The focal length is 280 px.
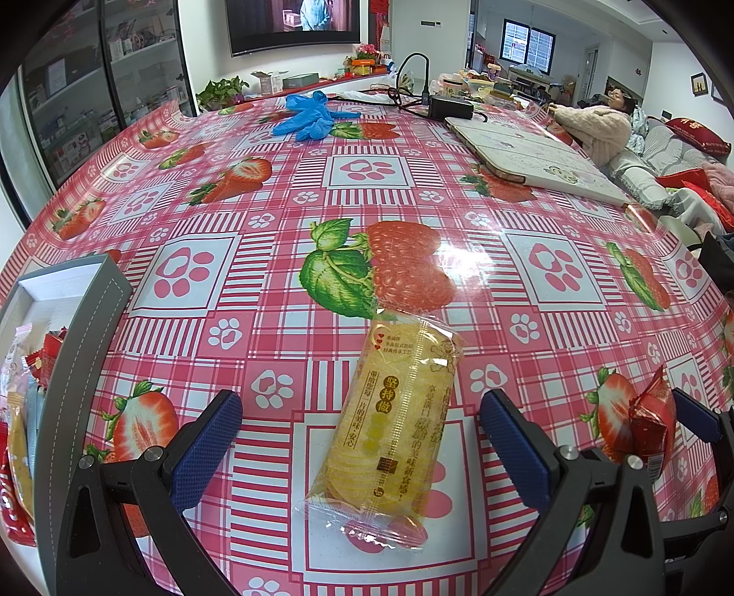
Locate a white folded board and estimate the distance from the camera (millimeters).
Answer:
(537, 158), 255 millimeters

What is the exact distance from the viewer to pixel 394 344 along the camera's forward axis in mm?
112

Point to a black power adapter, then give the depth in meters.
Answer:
(452, 108), 0.321 meters

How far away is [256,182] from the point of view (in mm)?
218

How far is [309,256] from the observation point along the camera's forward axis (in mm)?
160

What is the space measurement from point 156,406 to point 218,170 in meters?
0.24

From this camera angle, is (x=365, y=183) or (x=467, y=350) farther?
(x=365, y=183)

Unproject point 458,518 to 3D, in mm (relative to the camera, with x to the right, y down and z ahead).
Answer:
(38, 79, 82)

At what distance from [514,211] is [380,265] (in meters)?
0.13

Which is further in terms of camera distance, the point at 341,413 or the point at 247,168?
the point at 247,168

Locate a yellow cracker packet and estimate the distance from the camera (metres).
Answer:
[395, 422], 0.094 metres

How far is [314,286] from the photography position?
14.7cm

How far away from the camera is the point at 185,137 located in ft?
1.18

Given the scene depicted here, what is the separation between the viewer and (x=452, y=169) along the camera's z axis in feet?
0.76

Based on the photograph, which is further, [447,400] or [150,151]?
[150,151]

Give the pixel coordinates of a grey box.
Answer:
(78, 349)

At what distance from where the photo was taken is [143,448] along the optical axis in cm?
9.3

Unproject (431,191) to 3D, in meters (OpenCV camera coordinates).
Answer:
(0.057, -0.098, 0.206)

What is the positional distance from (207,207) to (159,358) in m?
0.14

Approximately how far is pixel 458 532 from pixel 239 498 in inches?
3.40

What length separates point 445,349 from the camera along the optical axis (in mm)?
110
